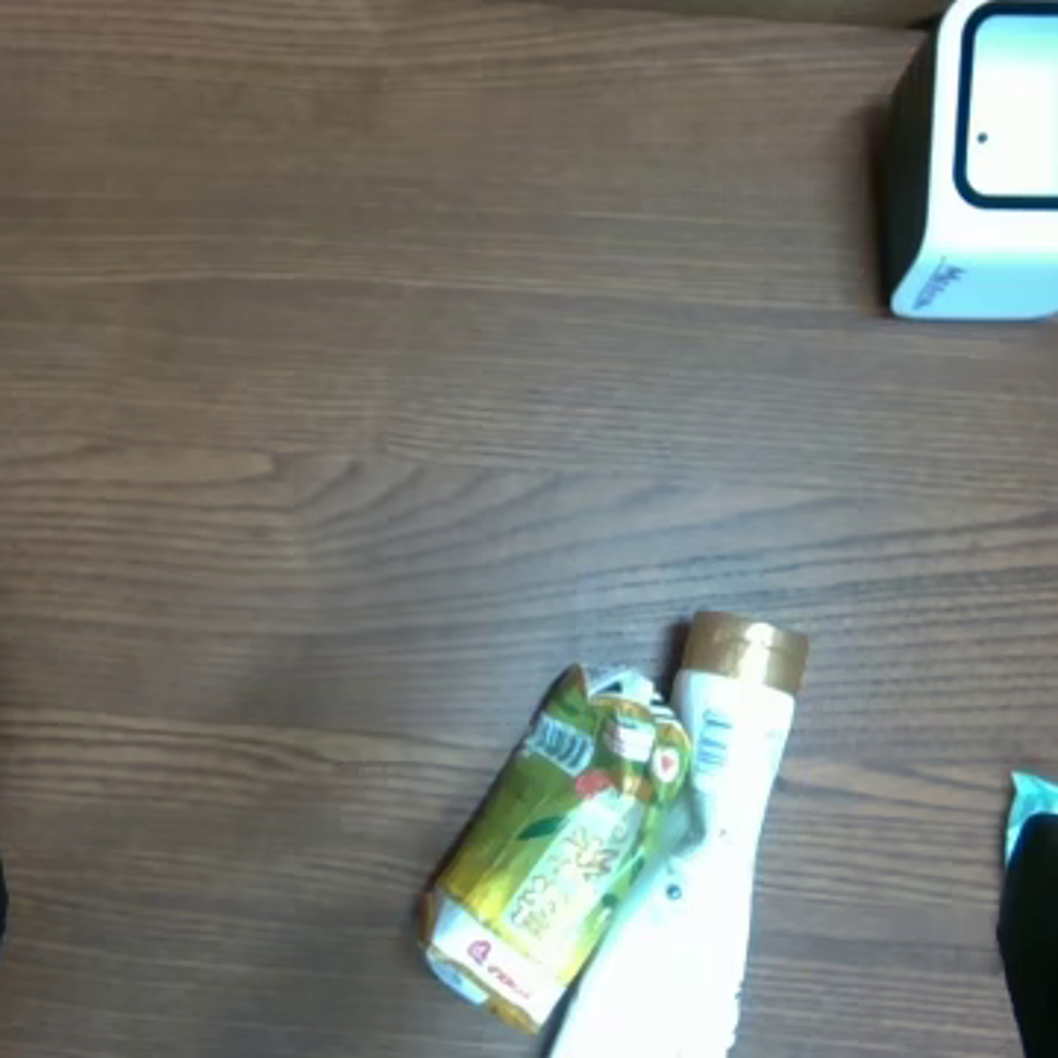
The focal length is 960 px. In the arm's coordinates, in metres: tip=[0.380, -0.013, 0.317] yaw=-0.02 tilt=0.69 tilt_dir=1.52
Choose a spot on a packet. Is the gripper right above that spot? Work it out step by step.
Packet: pixel (530, 886)
Where the gripper would land: (459, 786)
Error right in the image ~ 0.028 m
Error up in the image ~ -0.035 m
Image right, in the arm's axes = (cos(yaw), sin(yaw)) = (cos(-0.02), sin(-0.02)) = (1.000, -0.020)
Image up, in the arm's axes = (-sin(yaw), cos(yaw)) = (0.020, 1.000)
Move = error right * image right + error up * image up = 0.028 * (1.000, -0.020) + (-0.035) * (0.020, 1.000) = (0.027, -0.036) m
New position = tip + move = (0.380, -0.013) + (0.027, -0.036) = (0.407, -0.049) m
Distance to move = sqrt(0.027**2 + (-0.036)**2) = 0.045 m
Lined up (within 0.02 m)? 0.045 >= 0.02, so no
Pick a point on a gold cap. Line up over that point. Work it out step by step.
Gold cap: pixel (739, 648)
Where the gripper would land: (459, 786)
Error right in the image ~ 0.110 m
Error up in the image ~ 0.055 m
Image right, in the arm's axes = (cos(yaw), sin(yaw)) = (cos(-0.02), sin(-0.02)) = (1.000, -0.020)
Image up, in the arm's axes = (-sin(yaw), cos(yaw)) = (0.020, 1.000)
Move = error right * image right + error up * image up = 0.110 * (1.000, -0.020) + 0.055 * (0.020, 1.000) = (0.111, 0.053) m
New position = tip + move = (0.380, -0.013) + (0.111, 0.053) = (0.491, 0.040) m
Distance to move = sqrt(0.111**2 + 0.053**2) = 0.123 m
Lined up to begin with (within 0.02 m)? 0.123 >= 0.02, so no
